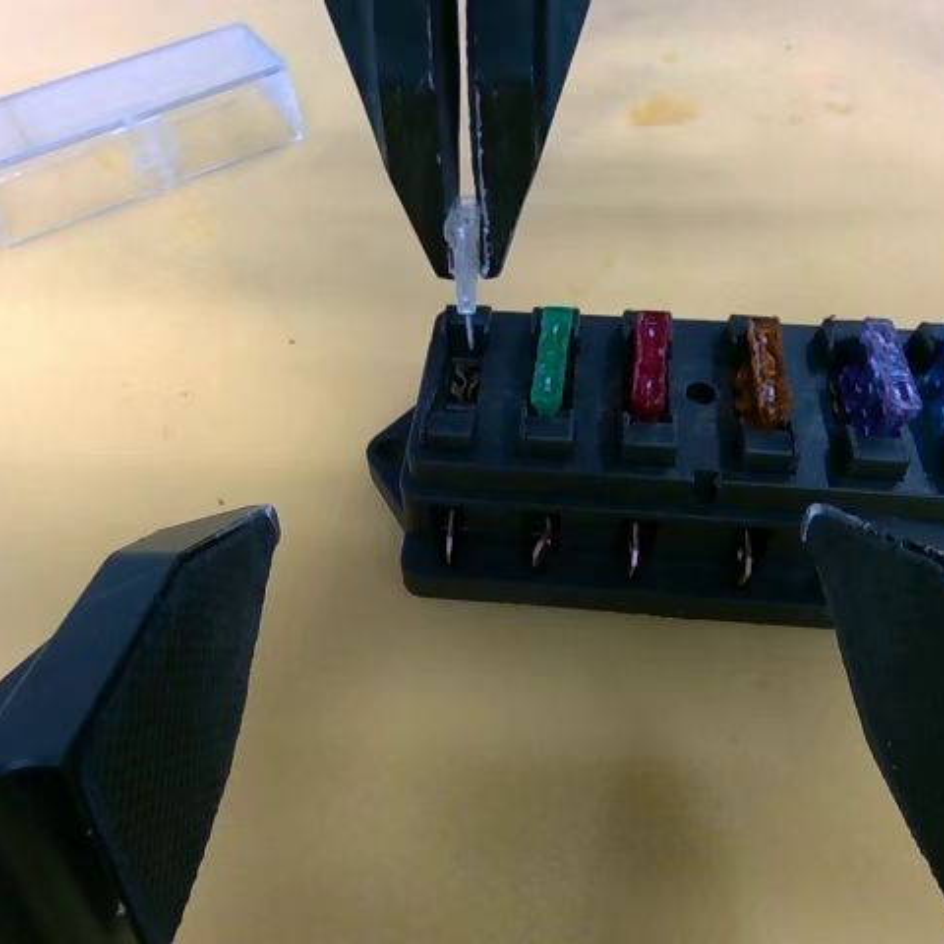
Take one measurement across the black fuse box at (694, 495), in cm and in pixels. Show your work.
Real size: about 5.0 cm
Edges: (690, 616), (701, 321)
Apparent size = sqrt((701 - 690)^2 + (616 - 321)^2) = 295 px
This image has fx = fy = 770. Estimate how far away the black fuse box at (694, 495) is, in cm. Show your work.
Depth = focal length * real size / apparent size = 770 * 5.0 / 295 = 13.1 cm
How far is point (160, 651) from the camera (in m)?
0.07
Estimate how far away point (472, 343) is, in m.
0.13
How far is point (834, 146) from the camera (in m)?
0.20
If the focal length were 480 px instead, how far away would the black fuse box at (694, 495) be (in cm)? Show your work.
Depth = focal length * real size / apparent size = 480 * 5.0 / 295 = 8.1 cm
